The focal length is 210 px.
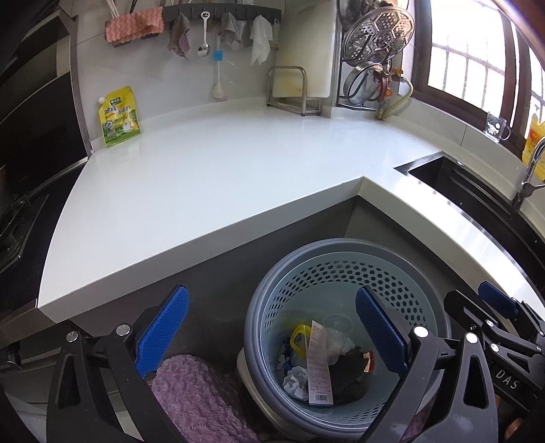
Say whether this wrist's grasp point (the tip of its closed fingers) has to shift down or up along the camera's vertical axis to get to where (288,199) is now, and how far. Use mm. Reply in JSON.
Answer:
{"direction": "up", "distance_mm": 69}

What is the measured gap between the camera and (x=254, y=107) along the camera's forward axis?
706mm

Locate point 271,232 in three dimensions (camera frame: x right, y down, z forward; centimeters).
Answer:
(-0.1, 0.5, 25.5)

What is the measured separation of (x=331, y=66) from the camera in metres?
0.450

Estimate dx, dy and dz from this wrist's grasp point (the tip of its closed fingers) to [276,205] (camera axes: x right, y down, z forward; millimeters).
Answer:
(4, -60, 105)

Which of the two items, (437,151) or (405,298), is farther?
(437,151)

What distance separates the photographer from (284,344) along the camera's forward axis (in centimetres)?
38.5

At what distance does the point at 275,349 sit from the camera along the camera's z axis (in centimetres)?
36.1

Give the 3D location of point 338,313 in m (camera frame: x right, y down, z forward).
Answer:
(0.132, 0.173, 0.383)

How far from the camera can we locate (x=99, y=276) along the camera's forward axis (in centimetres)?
15.0

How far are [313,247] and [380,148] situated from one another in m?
0.325

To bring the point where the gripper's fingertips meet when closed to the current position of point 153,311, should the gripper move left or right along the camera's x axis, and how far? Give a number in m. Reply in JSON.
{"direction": "left", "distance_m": 0.055}

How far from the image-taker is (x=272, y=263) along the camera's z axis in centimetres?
30.7

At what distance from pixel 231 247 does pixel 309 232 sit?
0.442ft

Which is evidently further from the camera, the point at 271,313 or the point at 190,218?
the point at 271,313

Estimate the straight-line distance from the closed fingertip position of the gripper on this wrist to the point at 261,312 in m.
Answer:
0.103

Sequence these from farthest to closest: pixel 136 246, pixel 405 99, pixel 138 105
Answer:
pixel 405 99, pixel 138 105, pixel 136 246

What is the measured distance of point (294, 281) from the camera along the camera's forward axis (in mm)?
298

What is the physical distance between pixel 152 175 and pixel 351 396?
1.685 feet

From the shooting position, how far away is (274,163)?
319mm

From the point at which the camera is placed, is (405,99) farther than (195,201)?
Yes

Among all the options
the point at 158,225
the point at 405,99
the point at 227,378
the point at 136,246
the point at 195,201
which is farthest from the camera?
the point at 405,99

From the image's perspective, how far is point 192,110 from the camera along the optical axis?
592mm

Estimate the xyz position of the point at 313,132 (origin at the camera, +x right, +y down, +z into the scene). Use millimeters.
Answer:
(99, -230, 459)

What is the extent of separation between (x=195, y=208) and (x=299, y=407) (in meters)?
0.237

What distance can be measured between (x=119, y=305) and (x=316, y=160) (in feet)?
1.169

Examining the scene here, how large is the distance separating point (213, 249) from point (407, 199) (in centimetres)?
27.2
